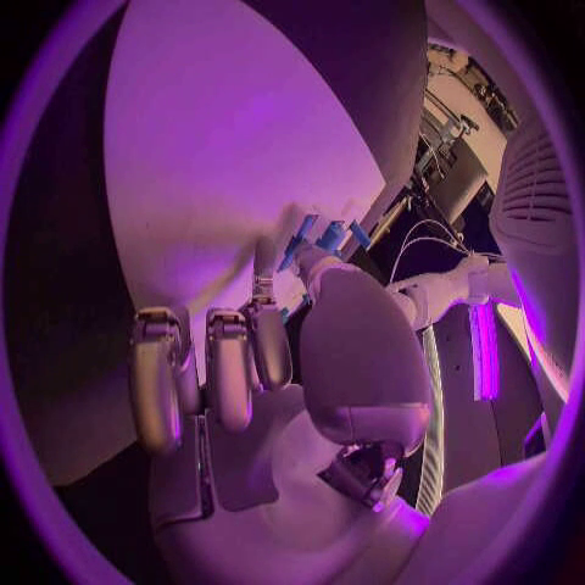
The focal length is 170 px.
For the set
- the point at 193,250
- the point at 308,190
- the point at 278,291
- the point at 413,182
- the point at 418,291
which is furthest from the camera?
the point at 413,182

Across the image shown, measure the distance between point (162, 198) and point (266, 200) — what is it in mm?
59

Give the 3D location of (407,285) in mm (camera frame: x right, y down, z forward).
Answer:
(306, -13, 354)

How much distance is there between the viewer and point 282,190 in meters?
0.097

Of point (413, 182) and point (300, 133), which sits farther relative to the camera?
point (413, 182)

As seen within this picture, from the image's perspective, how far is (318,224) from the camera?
13.7cm

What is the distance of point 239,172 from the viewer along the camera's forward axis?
0.219 feet

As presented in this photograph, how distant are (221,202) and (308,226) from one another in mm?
72

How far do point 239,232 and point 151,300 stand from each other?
6.1 cm

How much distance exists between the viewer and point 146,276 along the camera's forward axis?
0.204 ft

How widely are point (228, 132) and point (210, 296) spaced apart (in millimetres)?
93

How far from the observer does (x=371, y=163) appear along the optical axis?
0.161m

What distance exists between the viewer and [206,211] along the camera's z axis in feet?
0.225

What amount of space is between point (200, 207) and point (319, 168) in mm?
86

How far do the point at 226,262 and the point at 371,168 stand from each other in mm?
193

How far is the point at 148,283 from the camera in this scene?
2.57 inches

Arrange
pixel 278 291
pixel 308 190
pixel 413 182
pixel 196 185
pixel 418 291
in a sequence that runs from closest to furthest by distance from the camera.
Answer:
pixel 196 185 → pixel 308 190 → pixel 278 291 → pixel 418 291 → pixel 413 182

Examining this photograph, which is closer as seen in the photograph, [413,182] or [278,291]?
[278,291]

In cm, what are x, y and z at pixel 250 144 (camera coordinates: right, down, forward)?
(-1.7, -5.2, 6.0)

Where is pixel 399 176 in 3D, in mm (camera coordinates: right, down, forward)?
(285, -238, 323)

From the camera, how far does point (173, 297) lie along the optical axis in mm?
87

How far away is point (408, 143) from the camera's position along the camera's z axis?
208 millimetres

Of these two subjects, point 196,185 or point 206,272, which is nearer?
point 196,185
